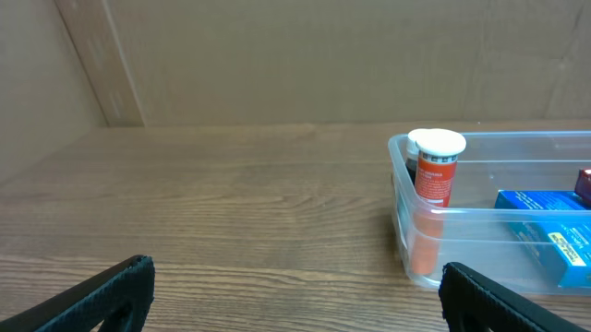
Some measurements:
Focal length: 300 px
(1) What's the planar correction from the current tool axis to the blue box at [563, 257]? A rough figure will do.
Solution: You'd move 22 centimetres to the right and 10 centimetres down.
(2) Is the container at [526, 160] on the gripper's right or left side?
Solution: Right, as far as I can tell.
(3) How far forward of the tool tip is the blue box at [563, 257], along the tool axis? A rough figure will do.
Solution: About 12 centimetres along the axis.
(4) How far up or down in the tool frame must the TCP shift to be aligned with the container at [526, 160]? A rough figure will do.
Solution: You'd move 6 centimetres down.
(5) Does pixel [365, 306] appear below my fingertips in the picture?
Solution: Yes.
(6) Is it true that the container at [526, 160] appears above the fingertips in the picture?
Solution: Yes.
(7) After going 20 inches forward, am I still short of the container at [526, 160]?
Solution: no
